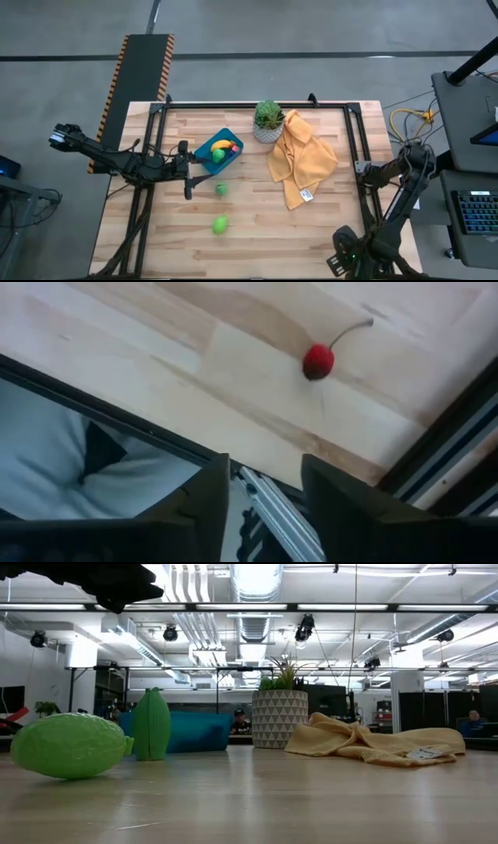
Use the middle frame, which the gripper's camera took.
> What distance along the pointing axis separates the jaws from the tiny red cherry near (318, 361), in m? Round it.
around 0.08 m
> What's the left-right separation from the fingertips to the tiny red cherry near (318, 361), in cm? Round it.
4 cm to the right
